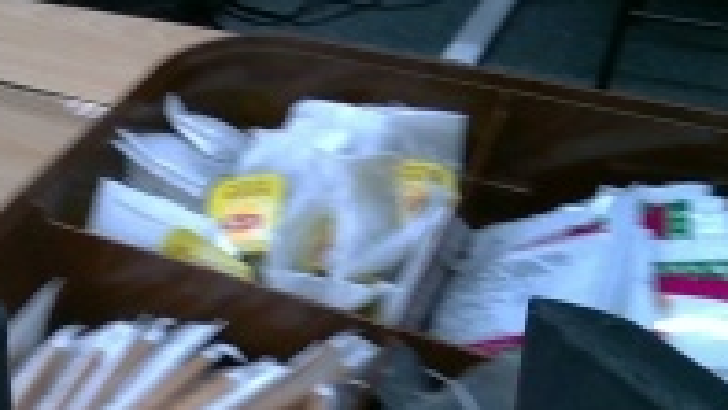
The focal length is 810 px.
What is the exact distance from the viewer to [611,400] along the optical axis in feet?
0.278

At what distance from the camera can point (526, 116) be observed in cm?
32.1

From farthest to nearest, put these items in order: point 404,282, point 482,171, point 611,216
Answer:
point 482,171 → point 611,216 → point 404,282

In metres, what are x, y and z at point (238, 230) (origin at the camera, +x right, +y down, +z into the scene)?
(-0.043, 0.009, 0.271)

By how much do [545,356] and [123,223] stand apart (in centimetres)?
19.9

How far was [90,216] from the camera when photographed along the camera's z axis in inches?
10.69

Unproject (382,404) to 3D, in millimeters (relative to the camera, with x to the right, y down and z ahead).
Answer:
(4, 51, 207)

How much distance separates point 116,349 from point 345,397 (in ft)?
0.252

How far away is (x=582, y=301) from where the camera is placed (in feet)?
0.811

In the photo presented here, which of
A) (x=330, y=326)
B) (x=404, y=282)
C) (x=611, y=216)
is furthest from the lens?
(x=611, y=216)

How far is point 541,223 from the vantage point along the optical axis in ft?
0.989

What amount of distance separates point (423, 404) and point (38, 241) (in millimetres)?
136

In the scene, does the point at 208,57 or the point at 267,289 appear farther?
the point at 208,57

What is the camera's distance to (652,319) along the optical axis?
0.799 ft

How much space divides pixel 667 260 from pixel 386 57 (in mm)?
128

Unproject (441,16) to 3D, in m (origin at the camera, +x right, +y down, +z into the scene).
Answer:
(0.160, -0.416, 1.928)

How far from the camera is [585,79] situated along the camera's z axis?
174.9 cm

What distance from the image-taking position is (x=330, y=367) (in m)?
0.212

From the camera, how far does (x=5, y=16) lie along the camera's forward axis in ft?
1.582

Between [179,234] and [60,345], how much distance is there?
0.182 ft

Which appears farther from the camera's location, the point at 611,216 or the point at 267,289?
the point at 611,216

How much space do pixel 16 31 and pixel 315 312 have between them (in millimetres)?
334
